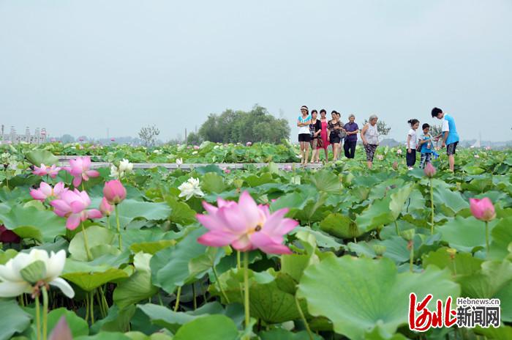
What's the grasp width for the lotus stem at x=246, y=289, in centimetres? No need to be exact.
1 cm.
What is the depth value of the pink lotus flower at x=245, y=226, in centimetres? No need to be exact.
168 cm.
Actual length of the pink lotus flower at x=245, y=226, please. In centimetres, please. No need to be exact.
22 cm.
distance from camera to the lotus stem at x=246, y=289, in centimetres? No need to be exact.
169 cm.
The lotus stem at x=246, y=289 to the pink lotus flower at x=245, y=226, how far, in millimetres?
156 mm.
